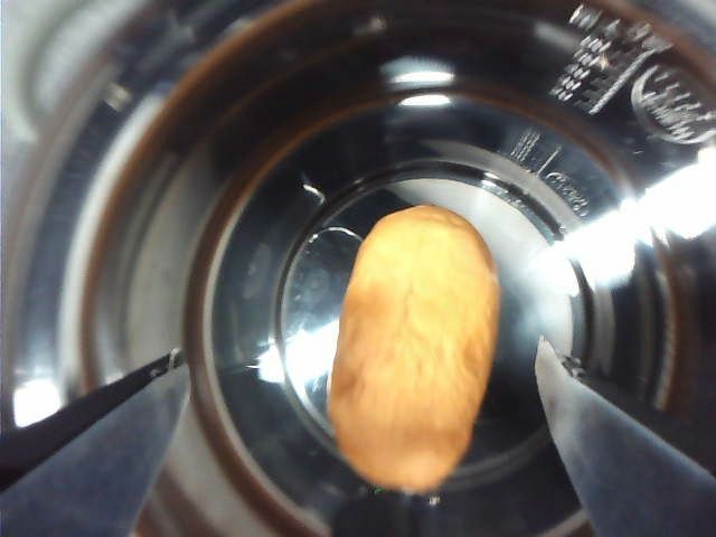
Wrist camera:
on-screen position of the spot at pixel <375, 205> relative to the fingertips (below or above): Above.
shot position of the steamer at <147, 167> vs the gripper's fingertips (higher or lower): Higher.
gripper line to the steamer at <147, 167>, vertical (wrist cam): 0.047 metres up.
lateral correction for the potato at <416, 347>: Right.
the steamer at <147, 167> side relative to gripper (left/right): Left.
